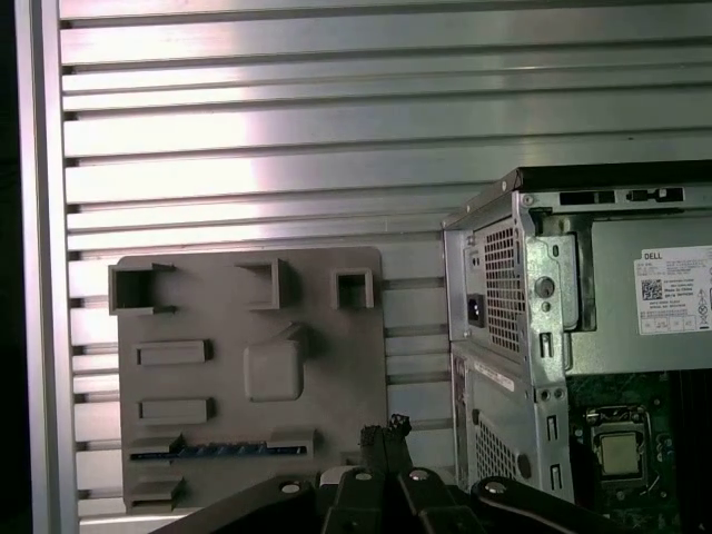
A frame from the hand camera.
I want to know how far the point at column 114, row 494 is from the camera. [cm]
I'd estimate 36.3 cm.

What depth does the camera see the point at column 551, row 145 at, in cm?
Close to 37.8 cm.

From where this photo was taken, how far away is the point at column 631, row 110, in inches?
15.0 in or so.

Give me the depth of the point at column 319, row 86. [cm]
The depth is 37.6 cm.

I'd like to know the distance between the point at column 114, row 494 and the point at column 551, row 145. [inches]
Just about 18.6 in.

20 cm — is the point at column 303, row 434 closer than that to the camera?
No

